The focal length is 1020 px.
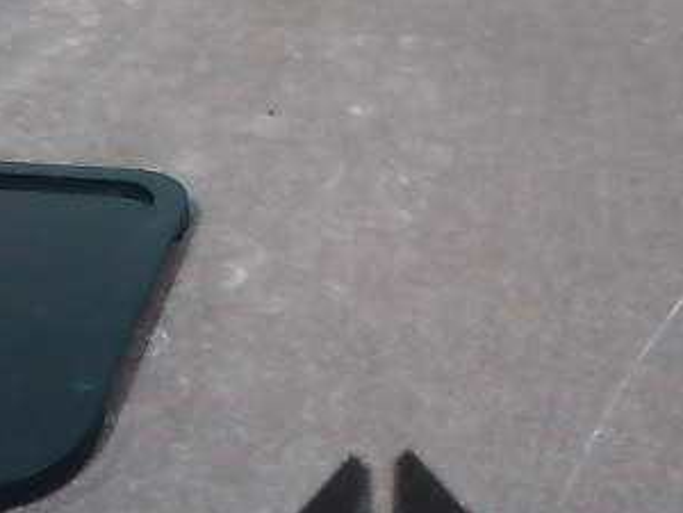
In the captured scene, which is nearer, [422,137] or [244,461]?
[244,461]

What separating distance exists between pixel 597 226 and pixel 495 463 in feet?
0.446

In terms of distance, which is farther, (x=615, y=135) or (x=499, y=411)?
(x=615, y=135)

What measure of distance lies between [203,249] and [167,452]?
99mm

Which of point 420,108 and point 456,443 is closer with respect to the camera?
point 456,443

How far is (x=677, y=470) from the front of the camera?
28.4 centimetres

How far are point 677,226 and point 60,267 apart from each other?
227 millimetres

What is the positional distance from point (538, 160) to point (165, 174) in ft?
0.508

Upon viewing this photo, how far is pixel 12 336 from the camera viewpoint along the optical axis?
31.9 cm

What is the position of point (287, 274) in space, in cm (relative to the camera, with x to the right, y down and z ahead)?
(-1.9, 0.6, 35.7)

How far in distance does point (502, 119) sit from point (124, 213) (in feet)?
0.583

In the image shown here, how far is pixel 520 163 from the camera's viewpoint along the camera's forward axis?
1.402 ft

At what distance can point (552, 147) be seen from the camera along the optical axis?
1.443 ft

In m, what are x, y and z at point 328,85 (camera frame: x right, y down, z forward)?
(-0.006, -0.081, 0.482)

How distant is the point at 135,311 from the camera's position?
0.328 m

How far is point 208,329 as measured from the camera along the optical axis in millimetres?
330

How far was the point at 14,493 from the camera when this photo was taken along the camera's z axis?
26.9 centimetres

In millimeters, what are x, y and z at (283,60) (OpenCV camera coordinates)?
(-28, -96, 502)

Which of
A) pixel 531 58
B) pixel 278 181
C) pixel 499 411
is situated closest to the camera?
pixel 499 411

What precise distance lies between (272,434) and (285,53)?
0.872ft

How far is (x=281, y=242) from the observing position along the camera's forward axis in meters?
0.373

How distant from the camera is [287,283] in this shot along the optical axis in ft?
1.154

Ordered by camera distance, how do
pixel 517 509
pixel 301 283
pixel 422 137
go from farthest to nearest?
pixel 422 137
pixel 301 283
pixel 517 509
